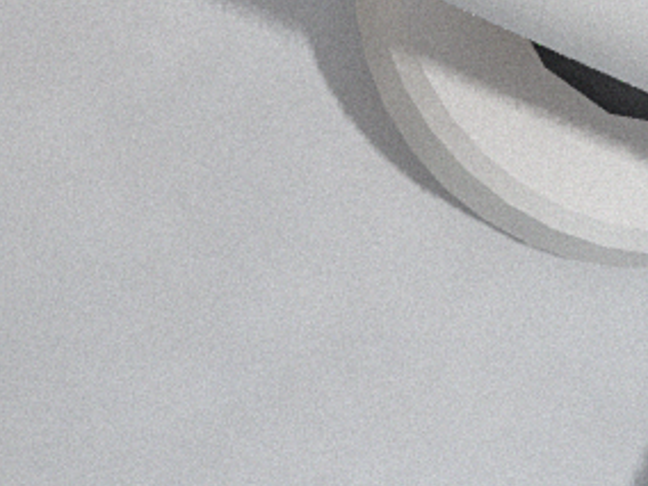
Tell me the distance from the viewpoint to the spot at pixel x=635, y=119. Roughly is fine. approximately 605 mm
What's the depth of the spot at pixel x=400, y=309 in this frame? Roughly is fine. approximately 631 mm
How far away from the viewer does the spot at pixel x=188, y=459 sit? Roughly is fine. approximately 622 mm
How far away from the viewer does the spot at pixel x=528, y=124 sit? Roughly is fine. approximately 603 mm
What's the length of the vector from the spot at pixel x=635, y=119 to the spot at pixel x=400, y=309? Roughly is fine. approximately 65 mm
